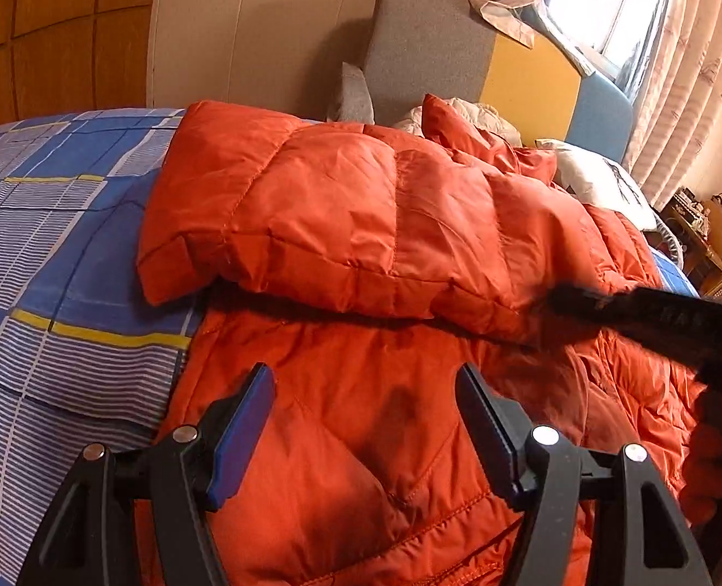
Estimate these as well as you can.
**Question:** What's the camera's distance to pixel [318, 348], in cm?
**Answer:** 14.0 cm.

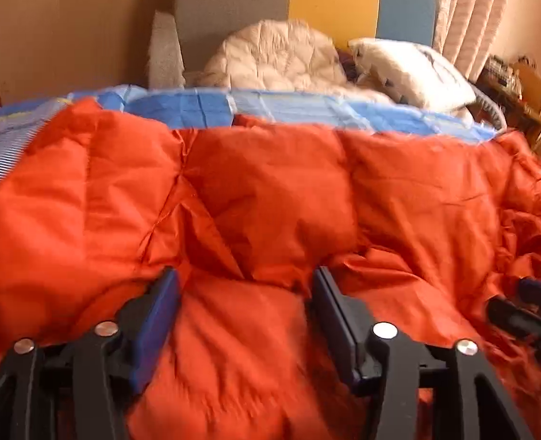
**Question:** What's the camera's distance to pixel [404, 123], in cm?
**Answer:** 39.7 cm.

